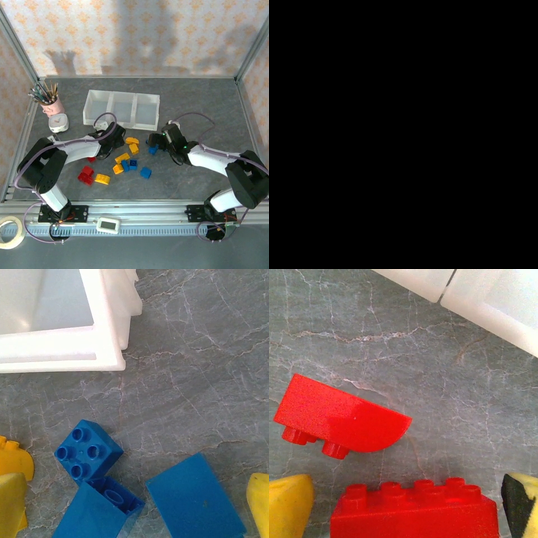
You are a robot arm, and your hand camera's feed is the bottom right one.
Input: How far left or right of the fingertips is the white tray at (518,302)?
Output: Right 4.6 centimetres
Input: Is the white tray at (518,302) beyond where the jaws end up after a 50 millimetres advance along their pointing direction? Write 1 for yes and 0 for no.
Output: 0
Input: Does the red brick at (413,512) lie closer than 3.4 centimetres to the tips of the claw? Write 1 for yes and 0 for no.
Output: 1
